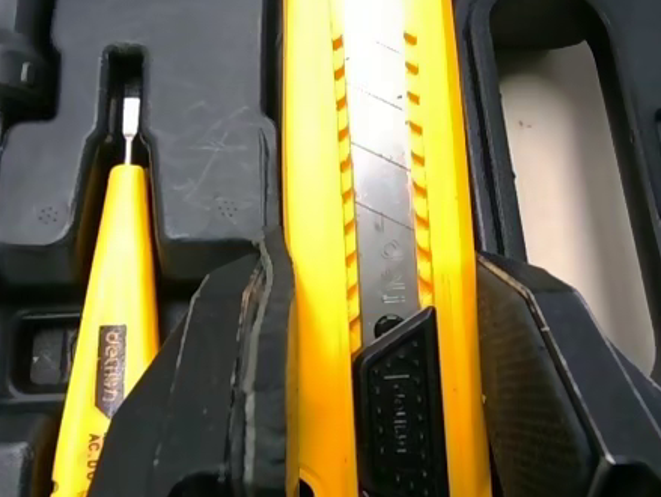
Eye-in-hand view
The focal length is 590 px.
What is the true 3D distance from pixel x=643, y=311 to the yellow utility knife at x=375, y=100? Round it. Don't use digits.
three inches
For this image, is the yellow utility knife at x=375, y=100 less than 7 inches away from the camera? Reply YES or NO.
YES
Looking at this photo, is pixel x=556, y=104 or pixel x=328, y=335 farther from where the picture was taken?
pixel x=556, y=104
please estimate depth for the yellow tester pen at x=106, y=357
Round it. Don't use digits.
four inches
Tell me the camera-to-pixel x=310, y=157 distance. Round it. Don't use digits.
four inches
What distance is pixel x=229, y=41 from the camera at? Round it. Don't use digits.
five inches
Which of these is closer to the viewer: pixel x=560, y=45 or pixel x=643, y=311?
pixel x=643, y=311
